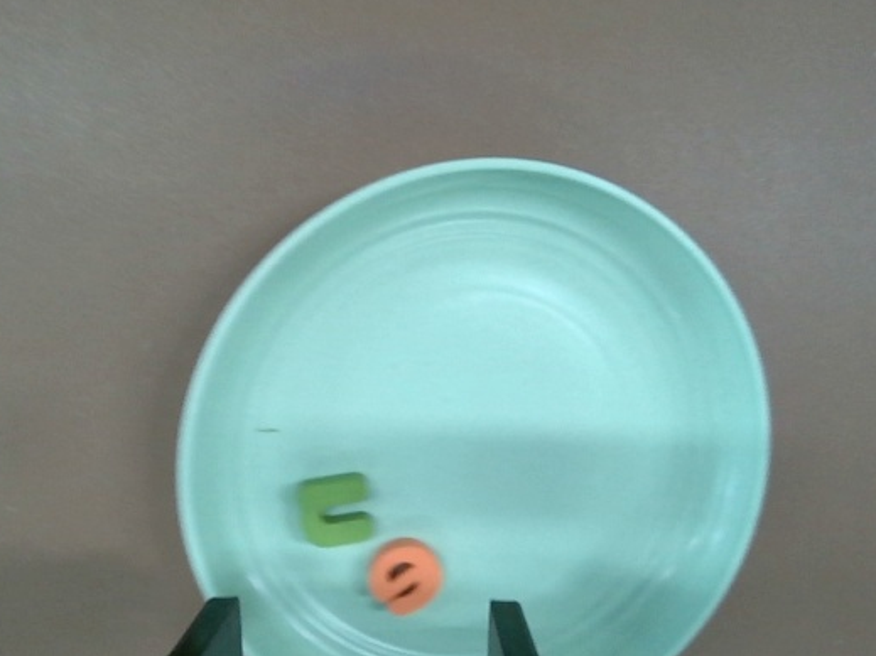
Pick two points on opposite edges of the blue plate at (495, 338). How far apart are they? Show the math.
Real size ≈ 19.7 cm
Edge pixels: (188, 550), (755, 349)
Size in pixels = √((755 − 188)² + (550 − 349)²) = 602 px
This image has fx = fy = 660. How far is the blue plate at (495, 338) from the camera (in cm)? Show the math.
Depth = focal length × real size ÷ size in pixels = 660 × 19.7 ÷ 602 = 21.6 cm
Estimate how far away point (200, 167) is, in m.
0.21
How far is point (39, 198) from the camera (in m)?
0.20
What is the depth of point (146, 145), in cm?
20.5
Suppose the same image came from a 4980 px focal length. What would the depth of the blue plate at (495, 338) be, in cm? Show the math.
Depth = focal length × real size ÷ size in pixels = 4980 × 19.7 ÷ 602 = 163.0 cm
